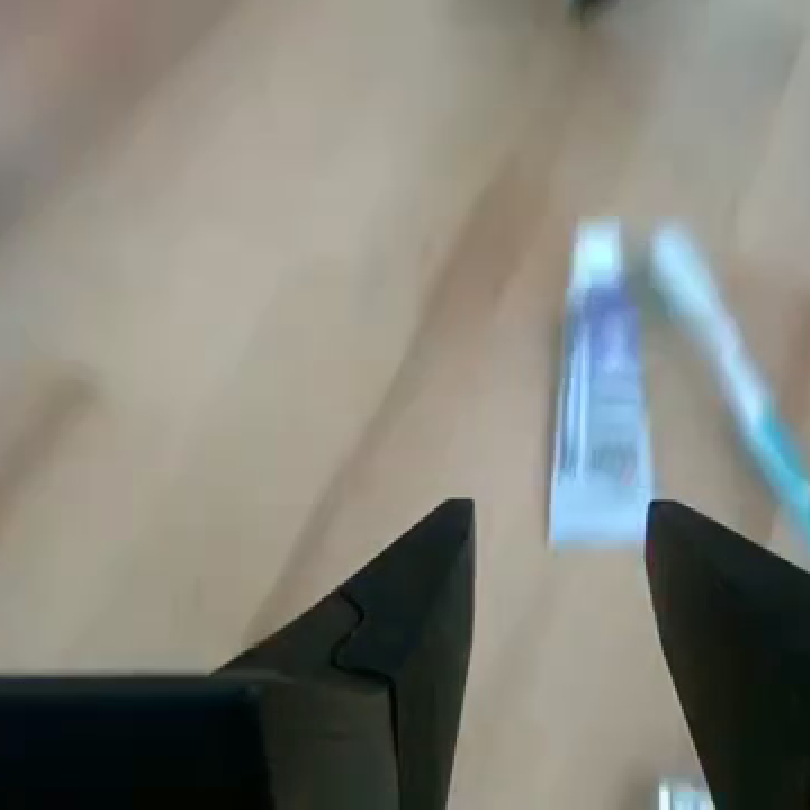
Operator: In image pixel coordinates, with x growing rightward, does the tube at (599, 417) have a smaller x value than the toothbrush at (741, 406)?
A) yes
B) no
Robot: A)
Operator: Suppose a caption reads 'the tube at (599, 417) appears on the right side of the toothbrush at (741, 406)'. Is the caption correct?
A) yes
B) no
Robot: B)
